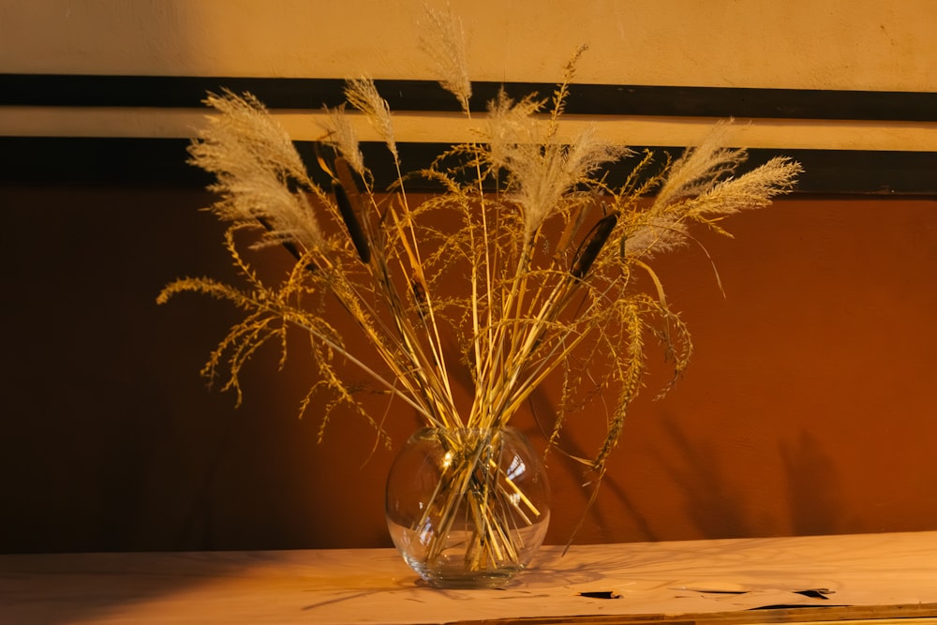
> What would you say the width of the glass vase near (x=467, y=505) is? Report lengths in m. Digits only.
0.19
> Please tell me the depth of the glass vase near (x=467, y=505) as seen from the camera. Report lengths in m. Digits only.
1.69
